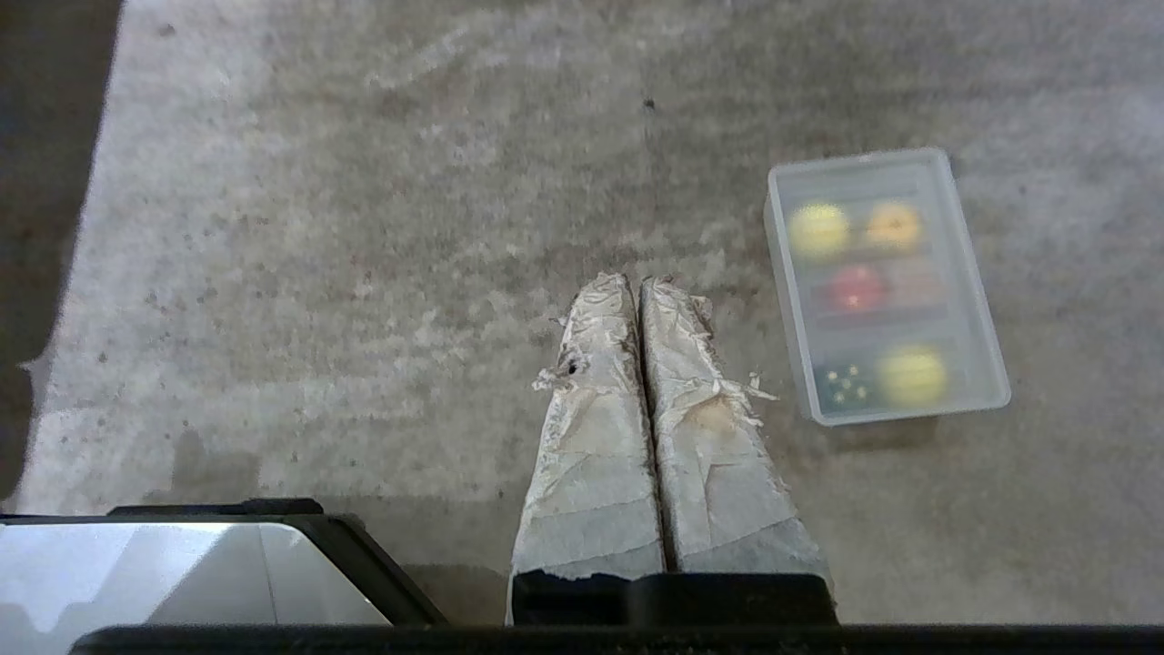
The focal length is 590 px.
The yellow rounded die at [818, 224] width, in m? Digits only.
0.065

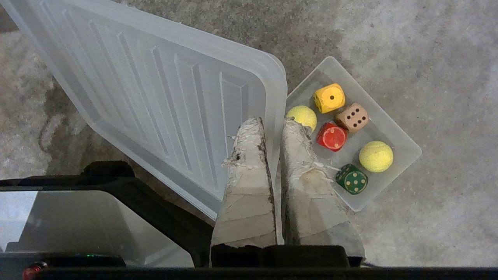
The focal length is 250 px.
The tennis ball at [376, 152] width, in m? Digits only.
0.065

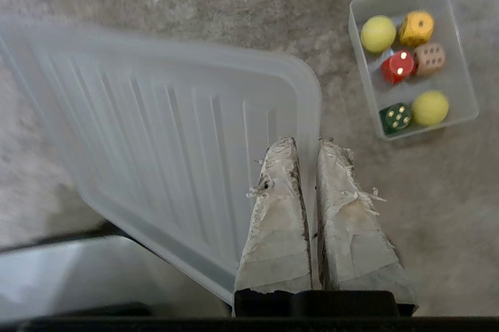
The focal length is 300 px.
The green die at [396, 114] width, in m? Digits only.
0.059

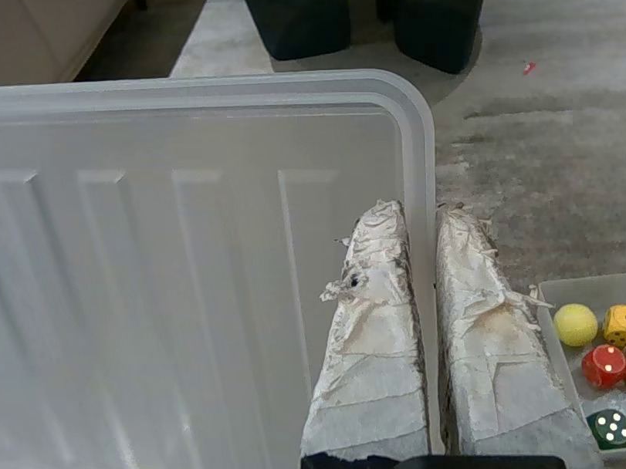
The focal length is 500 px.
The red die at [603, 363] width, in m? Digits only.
0.065

